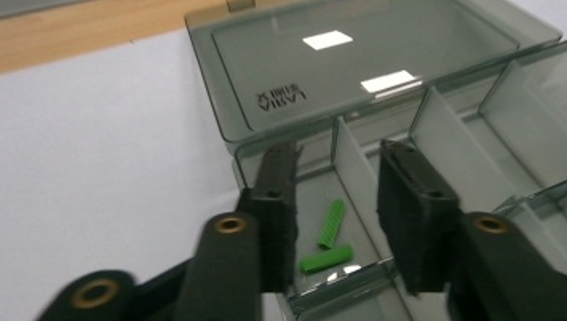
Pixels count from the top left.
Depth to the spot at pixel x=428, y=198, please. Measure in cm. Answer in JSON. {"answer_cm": 7.2}
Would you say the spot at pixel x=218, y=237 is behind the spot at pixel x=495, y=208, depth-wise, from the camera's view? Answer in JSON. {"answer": false}
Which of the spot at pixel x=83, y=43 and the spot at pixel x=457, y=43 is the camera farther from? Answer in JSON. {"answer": "spot at pixel x=83, y=43"}
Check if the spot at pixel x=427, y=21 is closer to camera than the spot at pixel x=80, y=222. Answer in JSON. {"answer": false}
